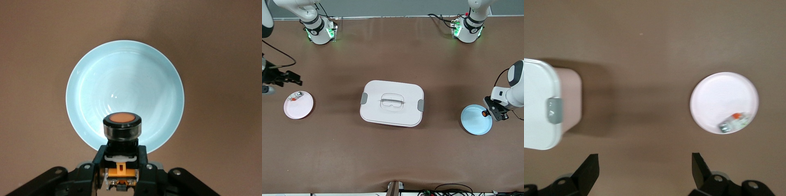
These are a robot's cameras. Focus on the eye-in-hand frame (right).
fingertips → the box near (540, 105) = 36.1 centimeters
